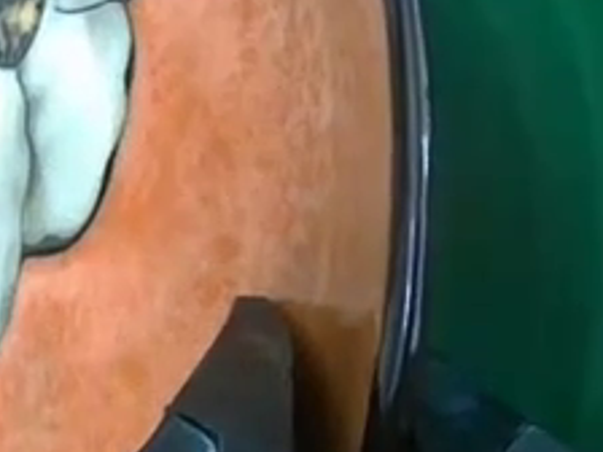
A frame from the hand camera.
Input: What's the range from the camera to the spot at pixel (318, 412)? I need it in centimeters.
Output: ~8.0 centimeters
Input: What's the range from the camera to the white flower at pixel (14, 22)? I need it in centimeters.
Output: ~16.2 centimeters
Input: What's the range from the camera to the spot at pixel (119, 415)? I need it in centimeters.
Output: ~13.0 centimeters
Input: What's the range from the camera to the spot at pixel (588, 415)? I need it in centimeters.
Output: ~13.4 centimeters
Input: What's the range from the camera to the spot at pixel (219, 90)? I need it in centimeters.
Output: ~12.1 centimeters
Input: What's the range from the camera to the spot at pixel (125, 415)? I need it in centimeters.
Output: ~12.9 centimeters
